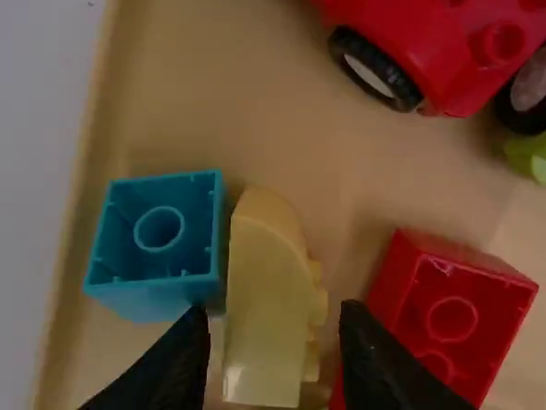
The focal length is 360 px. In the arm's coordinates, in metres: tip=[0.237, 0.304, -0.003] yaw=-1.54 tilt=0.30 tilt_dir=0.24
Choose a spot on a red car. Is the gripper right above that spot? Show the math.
Red car: pixel (424, 30)
Where the gripper would land: (275, 322)
Gap right in the picture ≈ 0.031 m
Gap up in the picture ≈ 0.069 m
Picture right, in the arm's axes = (cos(yaw), sin(yaw)) = (cos(-1.54), sin(-1.54)) = (0.031, -1.000)
Picture up, in the arm's axes = (-sin(yaw), cos(yaw)) = (1.000, 0.031)
Move = gap right × picture right + gap up × picture up = 0.031 × (0.031, -1.000) + 0.069 × (1.000, 0.031) = (0.070, -0.029) m
Goal = tip + move = (0.237, 0.304) + (0.070, -0.029) = (0.307, 0.275) m
Length of the move = √(0.070² + (-0.029)²) = 0.076 m
Lined up (within 0.02 m)? 0.076 ≥ 0.02, so no
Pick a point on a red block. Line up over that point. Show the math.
Red block: pixel (451, 309)
Where the gripper would land: (275, 322)
Gap right in the picture ≈ 0.047 m
Gap up in the picture ≈ 0.002 m
Picture right, in the arm's axes = (cos(yaw), sin(yaw)) = (cos(-1.54), sin(-1.54)) = (0.031, -1.000)
Picture up, in the arm's axes = (-sin(yaw), cos(yaw)) = (1.000, 0.031)
Move = gap right × picture right + gap up × picture up = 0.047 × (0.031, -1.000) + 0.002 × (1.000, 0.031) = (0.003, -0.047) m
Goal = tip + move = (0.237, 0.304) + (0.003, -0.047) = (0.240, 0.257) m
Length of the move = √(0.003² + (-0.047)²) = 0.047 m
Lined up before moving (within 0.02 m)? 0.047 ≥ 0.02, so no
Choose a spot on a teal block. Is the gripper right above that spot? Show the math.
Teal block: pixel (159, 229)
Where the gripper would land: (275, 322)
Gap right in the picture ≈ -0.029 m
Gap up in the picture ≈ 0.025 m
Picture right, in the arm's axes = (cos(yaw), sin(yaw)) = (cos(-1.54), sin(-1.54)) = (0.031, -1.000)
Picture up, in the arm's axes = (-sin(yaw), cos(yaw)) = (1.000, 0.031)
Move = gap right × picture right + gap up × picture up = -0.029 × (0.031, -1.000) + 0.025 × (1.000, 0.031) = (0.024, 0.030) m
Goal = tip + move = (0.237, 0.304) + (0.024, 0.030) = (0.261, 0.334) m
Length of the move = √(0.024² + 0.030²) = 0.038 m
Lined up (within 0.02 m)? 0.038 ≥ 0.02, so no
